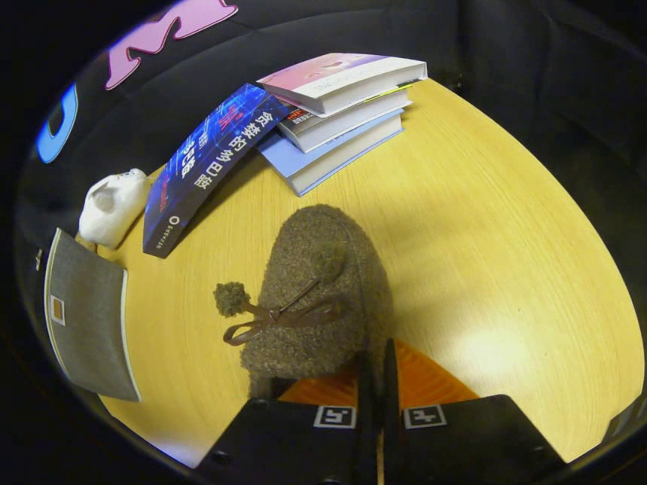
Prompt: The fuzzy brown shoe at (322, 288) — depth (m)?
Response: 0.121 metres

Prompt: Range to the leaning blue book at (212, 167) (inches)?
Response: 10.0 inches

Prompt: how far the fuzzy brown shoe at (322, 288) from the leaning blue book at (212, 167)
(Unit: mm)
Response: 223 millimetres

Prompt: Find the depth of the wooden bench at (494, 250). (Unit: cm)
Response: 15.6 centimetres

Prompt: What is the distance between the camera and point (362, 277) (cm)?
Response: 12.7 centimetres

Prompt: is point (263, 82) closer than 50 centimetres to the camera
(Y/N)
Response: Y

